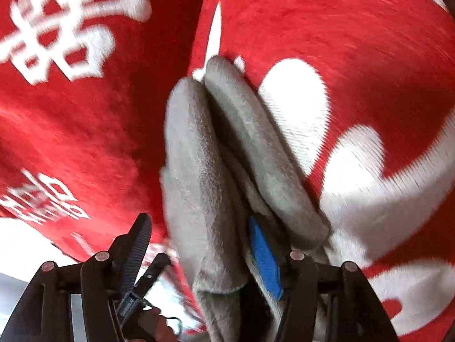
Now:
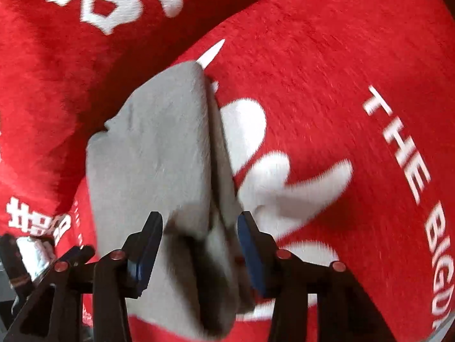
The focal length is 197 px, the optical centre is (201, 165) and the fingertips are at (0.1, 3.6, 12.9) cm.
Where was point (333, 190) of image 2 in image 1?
[453, 161]
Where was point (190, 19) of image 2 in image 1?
[170, 5]
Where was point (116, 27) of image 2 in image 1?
[102, 64]
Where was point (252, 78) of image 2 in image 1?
[273, 27]
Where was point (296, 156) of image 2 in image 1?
[385, 119]
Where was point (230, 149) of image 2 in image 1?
[292, 138]
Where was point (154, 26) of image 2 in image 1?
[137, 39]
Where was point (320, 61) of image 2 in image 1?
out of view
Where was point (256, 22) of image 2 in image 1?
out of view
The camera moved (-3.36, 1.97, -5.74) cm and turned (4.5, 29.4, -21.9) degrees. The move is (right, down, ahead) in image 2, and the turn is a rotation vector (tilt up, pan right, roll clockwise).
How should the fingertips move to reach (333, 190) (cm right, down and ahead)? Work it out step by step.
In image 1: (453, 161)
Lens distortion: too large to triangulate
Estimated depth ≈ 13.3 cm
Right of the camera ≈ 10.7 cm
Down from the camera ≈ 2.0 cm
Offset = (right, down, depth) − fingertips = (10.7, 2.0, 13.3) − (0.1, 3.6, 12.9) = (10.6, -1.6, 0.4) cm
Between the fingers? no
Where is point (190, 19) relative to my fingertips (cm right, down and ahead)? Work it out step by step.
In image 1: (170, 5)
Lens distortion: too large to triangulate
Estimated depth ≈ 20.6 cm
Right of the camera ≈ -1.4 cm
Down from the camera ≈ -19.1 cm
Offset = (right, down, depth) − fingertips = (-1.4, -19.1, 20.6) − (0.1, 3.6, 12.9) = (-1.5, -22.7, 7.7) cm
Between the fingers? no
